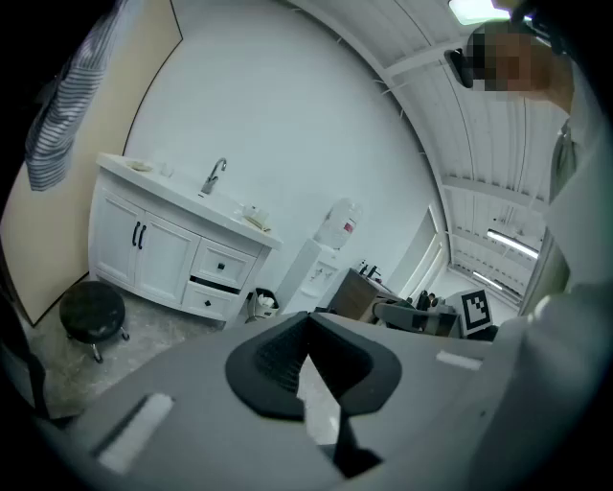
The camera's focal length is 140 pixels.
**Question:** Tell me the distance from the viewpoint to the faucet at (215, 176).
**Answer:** 0.76m

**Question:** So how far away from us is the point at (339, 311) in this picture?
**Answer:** 1.64m

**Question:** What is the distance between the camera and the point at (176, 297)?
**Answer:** 0.59m

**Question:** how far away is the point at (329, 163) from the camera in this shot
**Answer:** 1.15m

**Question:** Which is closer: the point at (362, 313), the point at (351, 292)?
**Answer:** The point at (362, 313)

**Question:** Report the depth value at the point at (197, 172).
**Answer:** 0.78m

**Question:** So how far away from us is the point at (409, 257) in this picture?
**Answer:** 2.67m

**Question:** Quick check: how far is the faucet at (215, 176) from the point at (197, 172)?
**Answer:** 0.18m

